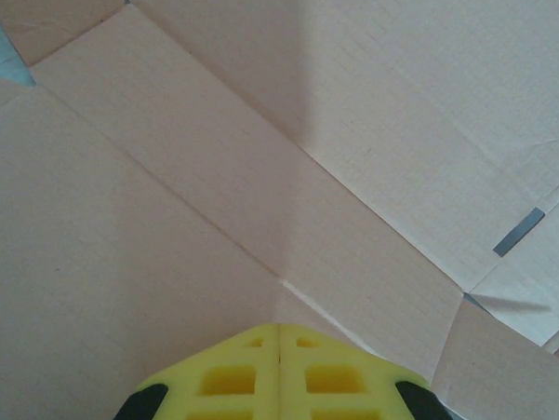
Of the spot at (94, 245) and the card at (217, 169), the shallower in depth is the spot at (94, 245).
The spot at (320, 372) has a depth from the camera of 7.1cm.
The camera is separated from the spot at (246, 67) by 11.9cm.
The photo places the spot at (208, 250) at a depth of 10.1cm.
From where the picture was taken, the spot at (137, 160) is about 10.1cm away.
